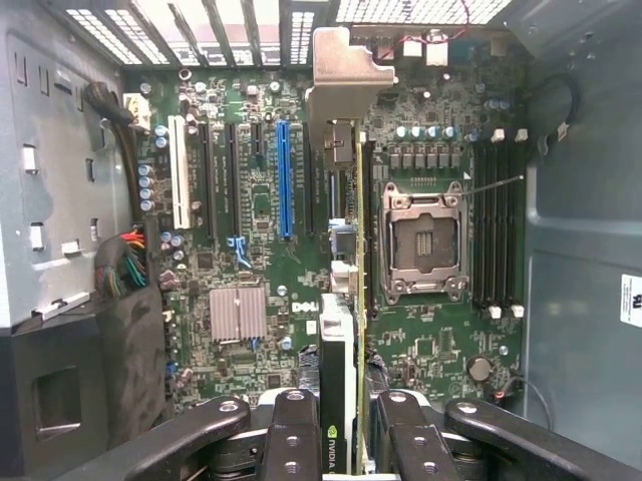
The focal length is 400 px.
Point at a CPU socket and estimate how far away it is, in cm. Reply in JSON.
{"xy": [424, 225], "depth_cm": 33.3}
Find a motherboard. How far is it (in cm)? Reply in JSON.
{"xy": [251, 245], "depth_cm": 32.4}
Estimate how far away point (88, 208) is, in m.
0.250
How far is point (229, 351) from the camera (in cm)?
33.0
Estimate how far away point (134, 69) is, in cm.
30.2
